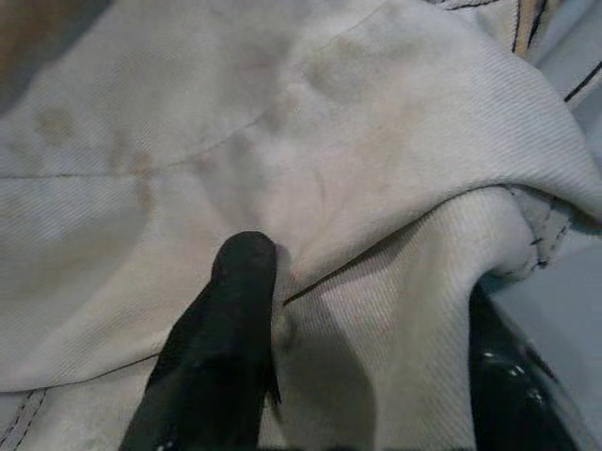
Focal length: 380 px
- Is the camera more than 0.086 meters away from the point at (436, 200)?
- nope
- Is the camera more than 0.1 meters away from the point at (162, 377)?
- nope
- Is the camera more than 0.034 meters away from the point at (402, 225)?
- yep
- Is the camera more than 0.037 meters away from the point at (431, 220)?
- yep
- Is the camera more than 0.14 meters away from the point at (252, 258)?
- nope
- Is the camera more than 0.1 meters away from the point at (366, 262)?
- nope
